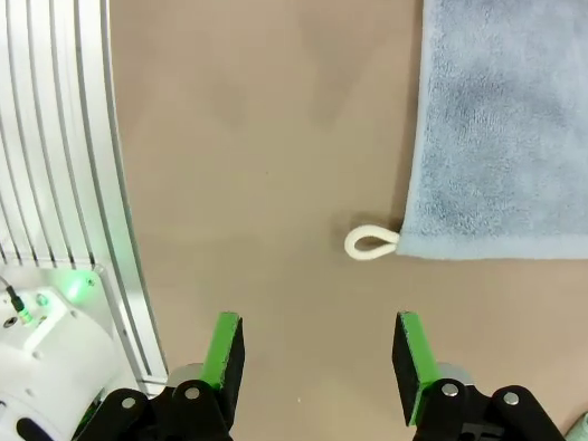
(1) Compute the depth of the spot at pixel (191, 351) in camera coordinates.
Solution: I'd estimate 11.2 inches.
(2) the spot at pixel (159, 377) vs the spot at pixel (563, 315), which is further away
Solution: I think the spot at pixel (159, 377).
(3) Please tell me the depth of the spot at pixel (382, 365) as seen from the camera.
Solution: Depth: 11.1 inches.
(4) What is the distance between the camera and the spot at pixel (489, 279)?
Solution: About 9.6 inches from the camera.
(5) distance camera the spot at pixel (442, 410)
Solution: Approximately 3.5 inches.
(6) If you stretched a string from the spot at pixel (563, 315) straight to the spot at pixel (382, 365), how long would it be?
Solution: Roughly 5.8 inches in a straight line.
